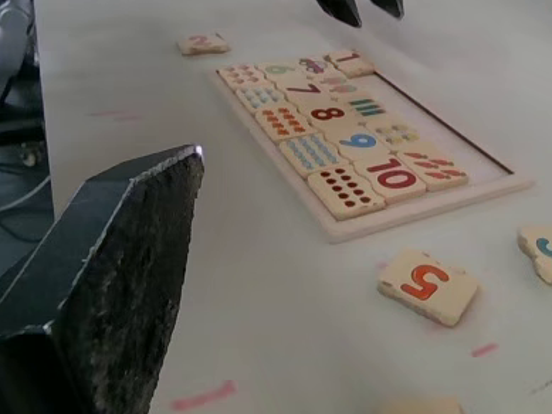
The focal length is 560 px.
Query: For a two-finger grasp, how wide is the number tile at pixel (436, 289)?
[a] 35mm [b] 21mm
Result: a
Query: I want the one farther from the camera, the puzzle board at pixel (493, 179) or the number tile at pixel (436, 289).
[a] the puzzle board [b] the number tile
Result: a
